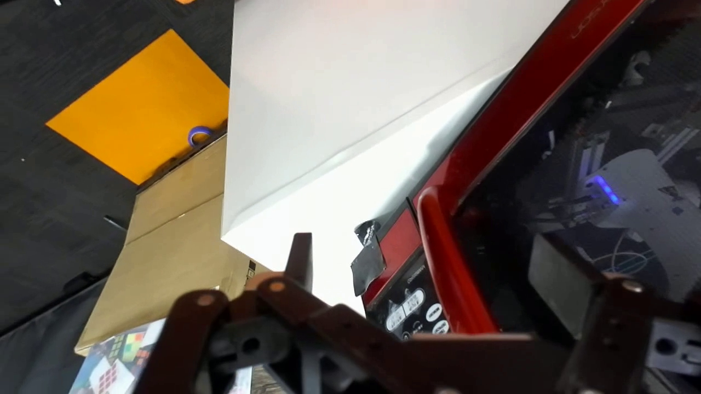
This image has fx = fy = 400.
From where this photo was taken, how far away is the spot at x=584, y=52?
The range from the camera to the spot at x=584, y=52 is 9.0 in.
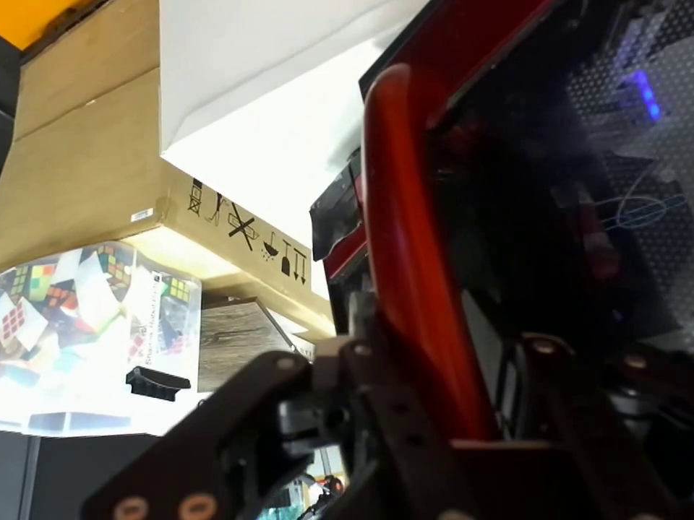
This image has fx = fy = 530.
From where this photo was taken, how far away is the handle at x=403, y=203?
The range from the camera to the handle at x=403, y=203 is 5.9 in.
